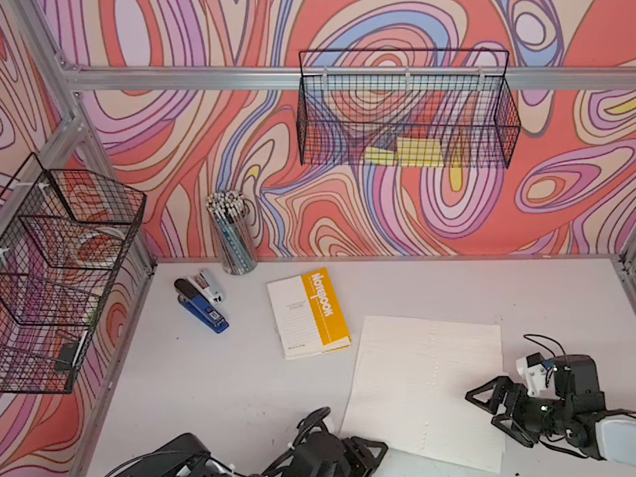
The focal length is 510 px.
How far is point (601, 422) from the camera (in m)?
0.666
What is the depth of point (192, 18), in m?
0.851
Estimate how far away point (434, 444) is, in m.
0.918
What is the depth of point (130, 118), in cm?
97.7
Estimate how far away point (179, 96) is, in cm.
95.3
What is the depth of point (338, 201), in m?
1.143
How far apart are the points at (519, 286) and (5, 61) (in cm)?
105.3
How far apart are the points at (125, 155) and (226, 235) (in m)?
0.252
